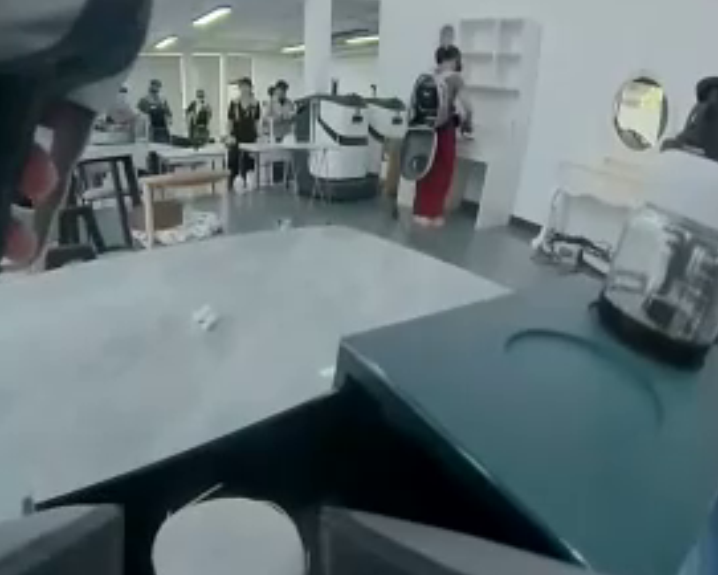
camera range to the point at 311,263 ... 1.8 feet
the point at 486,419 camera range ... 0.5 feet
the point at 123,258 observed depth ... 1.7 feet
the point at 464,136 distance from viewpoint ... 12.6 feet
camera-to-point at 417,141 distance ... 12.1 feet
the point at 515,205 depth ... 12.9 feet
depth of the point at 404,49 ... 13.9 feet
